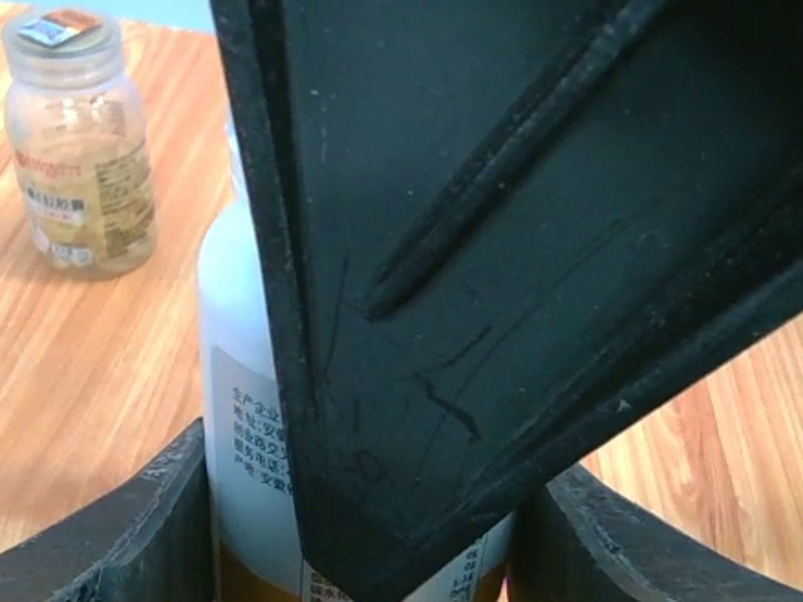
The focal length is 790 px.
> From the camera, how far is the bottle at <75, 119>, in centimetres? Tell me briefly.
The bottle at <75, 119> sits 28.0 cm from the camera.
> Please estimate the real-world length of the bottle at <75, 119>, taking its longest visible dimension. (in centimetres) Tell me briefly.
The span of the bottle at <75, 119> along its longest direction is 10.0 cm.
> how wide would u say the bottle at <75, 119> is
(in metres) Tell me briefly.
A grasp on the bottle at <75, 119> requires a jaw opening of about 0.047 m.
